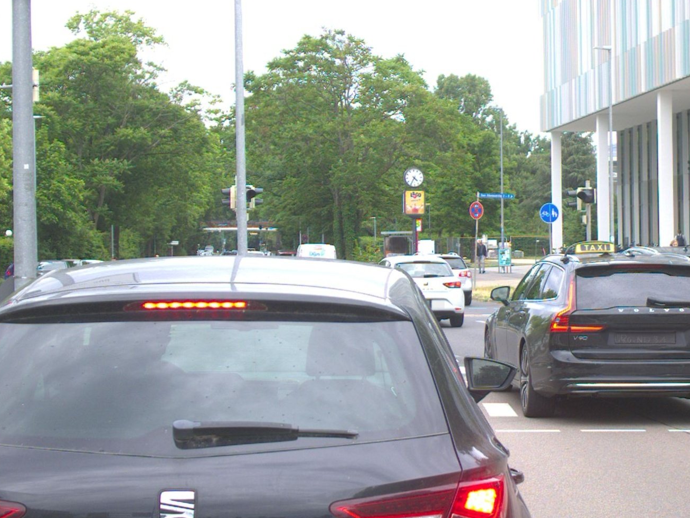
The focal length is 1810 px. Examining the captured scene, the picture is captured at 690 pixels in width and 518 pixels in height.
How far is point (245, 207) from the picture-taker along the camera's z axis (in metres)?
46.2

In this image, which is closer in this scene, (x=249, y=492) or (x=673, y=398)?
(x=249, y=492)

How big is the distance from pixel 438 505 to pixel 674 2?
248 feet

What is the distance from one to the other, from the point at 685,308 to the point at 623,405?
1.01 metres

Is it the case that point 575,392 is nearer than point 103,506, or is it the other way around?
point 103,506

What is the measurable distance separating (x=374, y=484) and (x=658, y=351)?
1055cm

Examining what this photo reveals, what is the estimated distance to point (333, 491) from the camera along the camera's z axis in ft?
13.3

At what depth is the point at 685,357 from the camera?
14407 millimetres

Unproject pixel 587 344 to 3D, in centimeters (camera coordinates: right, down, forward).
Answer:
(196, 69, 1453)

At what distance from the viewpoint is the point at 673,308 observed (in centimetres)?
1440

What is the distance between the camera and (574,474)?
39.1ft

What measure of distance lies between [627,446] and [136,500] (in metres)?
9.85

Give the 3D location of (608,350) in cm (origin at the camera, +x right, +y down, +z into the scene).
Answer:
(211, 72, 1441)

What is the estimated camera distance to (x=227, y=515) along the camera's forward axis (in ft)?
13.2

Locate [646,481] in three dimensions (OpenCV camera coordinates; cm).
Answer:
(194, 142, 1159)

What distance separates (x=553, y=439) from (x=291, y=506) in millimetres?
10341

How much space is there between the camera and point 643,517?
396 inches

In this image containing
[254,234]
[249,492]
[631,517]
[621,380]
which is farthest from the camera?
[254,234]

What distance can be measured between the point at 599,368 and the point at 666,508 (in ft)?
13.5

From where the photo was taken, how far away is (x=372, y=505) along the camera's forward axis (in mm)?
4152

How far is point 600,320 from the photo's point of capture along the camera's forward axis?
1446 cm

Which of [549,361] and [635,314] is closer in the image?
[635,314]

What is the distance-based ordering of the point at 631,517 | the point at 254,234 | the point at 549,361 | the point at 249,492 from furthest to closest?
the point at 254,234 → the point at 549,361 → the point at 631,517 → the point at 249,492
